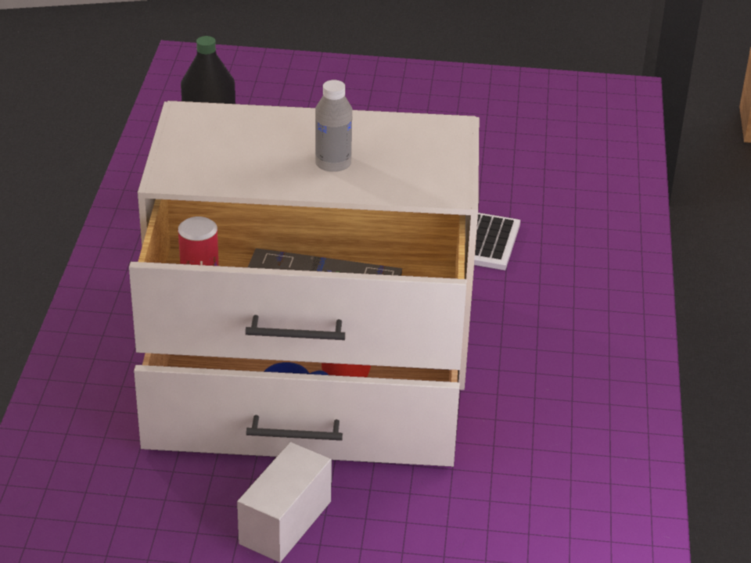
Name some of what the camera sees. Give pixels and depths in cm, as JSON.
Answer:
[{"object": "box", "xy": [284, 501], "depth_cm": 215.4}]

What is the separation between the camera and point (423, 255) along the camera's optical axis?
241.8 centimetres

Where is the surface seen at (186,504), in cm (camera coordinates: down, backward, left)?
(30.5, -225.9, 25.8)

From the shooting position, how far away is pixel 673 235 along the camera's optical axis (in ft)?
12.565

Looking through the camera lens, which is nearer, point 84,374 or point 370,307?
point 370,307

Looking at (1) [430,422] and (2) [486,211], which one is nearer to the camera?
(1) [430,422]

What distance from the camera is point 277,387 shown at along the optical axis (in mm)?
2242

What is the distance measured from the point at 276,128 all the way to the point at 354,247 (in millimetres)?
207

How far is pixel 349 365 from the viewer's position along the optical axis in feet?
7.853

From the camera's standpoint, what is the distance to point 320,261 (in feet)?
7.873

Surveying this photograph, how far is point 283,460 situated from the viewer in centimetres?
221.5

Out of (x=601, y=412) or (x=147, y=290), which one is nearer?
(x=147, y=290)

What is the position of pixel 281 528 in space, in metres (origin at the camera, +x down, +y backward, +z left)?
(0.321, -2.144, 0.122)

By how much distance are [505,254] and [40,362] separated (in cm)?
76.8

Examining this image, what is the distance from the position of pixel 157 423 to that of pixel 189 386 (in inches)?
3.40

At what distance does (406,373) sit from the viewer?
246.7 cm

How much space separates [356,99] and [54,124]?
1297 mm

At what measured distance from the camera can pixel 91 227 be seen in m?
2.756
